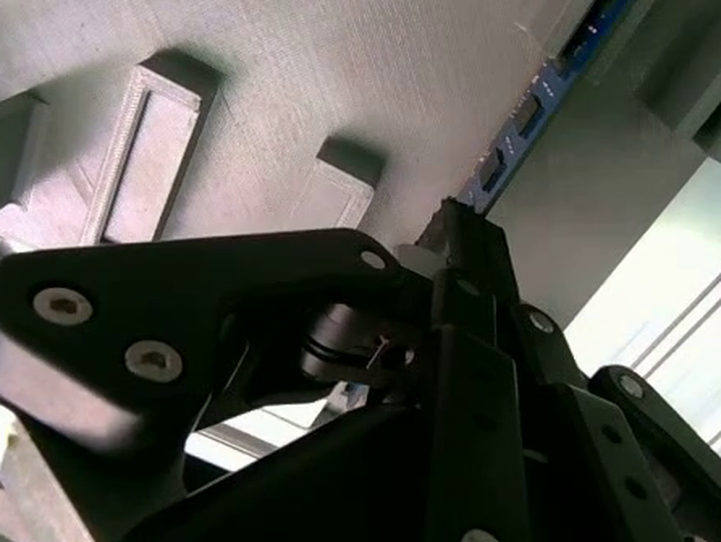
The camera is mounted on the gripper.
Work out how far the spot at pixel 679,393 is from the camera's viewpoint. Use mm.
approximately 206 mm
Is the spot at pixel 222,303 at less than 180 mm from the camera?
yes
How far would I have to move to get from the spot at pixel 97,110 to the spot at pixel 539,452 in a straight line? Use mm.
approximately 142 mm
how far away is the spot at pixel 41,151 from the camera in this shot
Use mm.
approximately 183 mm
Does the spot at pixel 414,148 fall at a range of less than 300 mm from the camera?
yes
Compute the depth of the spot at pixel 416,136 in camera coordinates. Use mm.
approximately 168 mm
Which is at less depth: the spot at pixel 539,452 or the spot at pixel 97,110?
the spot at pixel 539,452
